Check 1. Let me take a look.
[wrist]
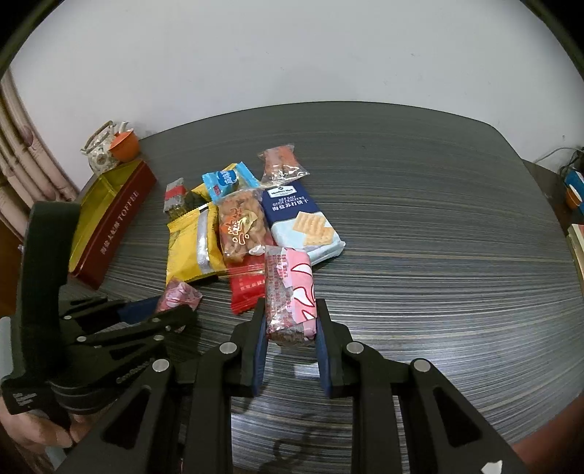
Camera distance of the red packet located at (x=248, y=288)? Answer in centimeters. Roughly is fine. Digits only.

18

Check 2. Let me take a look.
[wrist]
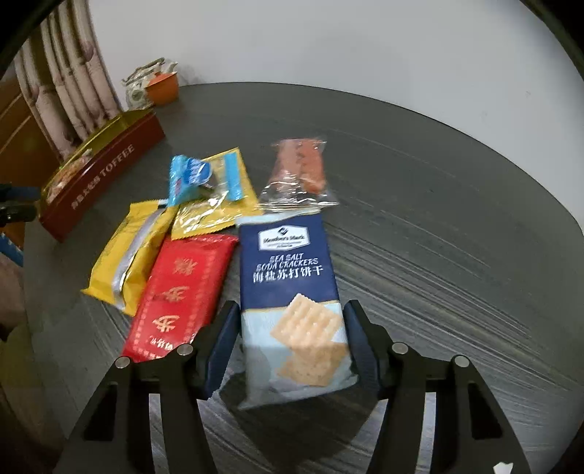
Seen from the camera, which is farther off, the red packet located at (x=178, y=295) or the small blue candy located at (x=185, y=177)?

small blue candy

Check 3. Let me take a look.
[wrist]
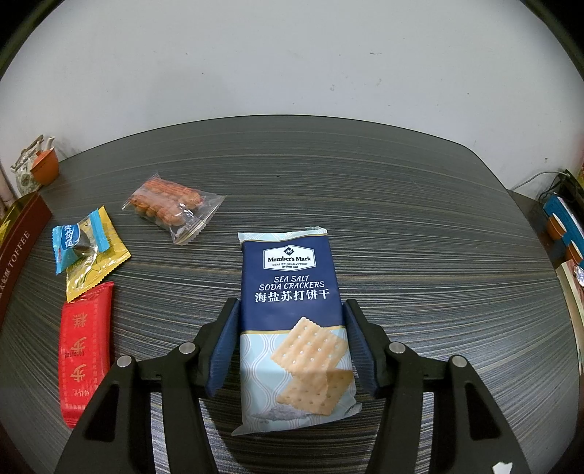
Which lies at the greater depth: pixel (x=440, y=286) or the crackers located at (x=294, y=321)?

pixel (x=440, y=286)

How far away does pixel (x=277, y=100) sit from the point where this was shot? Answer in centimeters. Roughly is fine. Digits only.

31

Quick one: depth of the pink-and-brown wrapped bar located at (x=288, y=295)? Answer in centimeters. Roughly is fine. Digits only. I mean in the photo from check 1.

10

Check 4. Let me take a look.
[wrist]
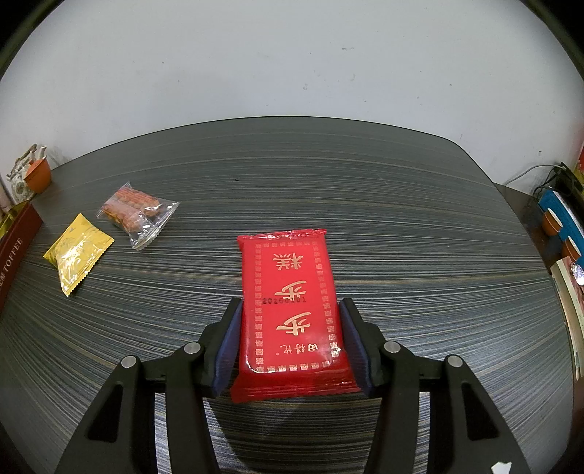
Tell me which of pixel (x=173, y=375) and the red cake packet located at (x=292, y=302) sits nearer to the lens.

pixel (x=173, y=375)

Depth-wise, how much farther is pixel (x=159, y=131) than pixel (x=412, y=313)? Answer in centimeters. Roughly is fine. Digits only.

22

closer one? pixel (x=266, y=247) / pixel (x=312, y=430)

pixel (x=312, y=430)

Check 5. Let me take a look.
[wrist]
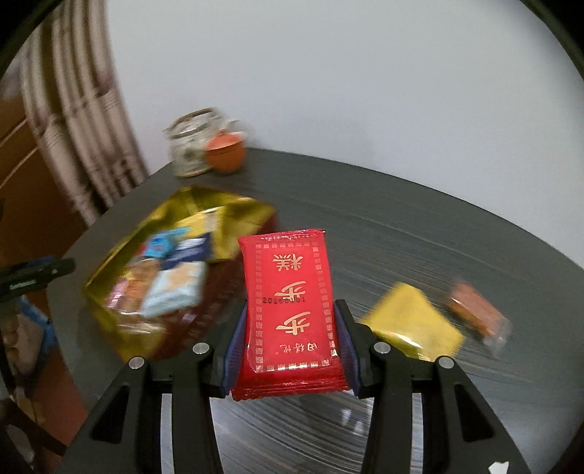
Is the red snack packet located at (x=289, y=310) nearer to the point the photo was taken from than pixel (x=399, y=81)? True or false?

true

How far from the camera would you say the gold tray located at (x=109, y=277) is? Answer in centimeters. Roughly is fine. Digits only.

24

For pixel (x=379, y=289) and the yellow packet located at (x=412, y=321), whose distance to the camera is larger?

pixel (x=379, y=289)

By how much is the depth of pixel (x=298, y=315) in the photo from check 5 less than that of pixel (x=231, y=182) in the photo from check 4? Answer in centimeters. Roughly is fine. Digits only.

10

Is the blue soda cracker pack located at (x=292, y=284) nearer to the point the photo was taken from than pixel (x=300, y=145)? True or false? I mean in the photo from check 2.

true

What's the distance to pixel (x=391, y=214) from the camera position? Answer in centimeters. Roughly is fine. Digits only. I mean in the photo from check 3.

18

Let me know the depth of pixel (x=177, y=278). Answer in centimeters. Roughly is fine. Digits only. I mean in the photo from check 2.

13

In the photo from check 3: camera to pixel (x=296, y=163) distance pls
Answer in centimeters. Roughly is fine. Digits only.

23

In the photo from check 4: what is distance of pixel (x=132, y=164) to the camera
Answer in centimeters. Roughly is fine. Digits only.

26

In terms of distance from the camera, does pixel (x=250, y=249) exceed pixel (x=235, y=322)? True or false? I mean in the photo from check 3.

true

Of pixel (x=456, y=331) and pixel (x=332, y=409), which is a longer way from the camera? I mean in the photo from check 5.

pixel (x=456, y=331)

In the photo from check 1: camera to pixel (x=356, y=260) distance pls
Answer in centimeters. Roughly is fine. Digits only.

20

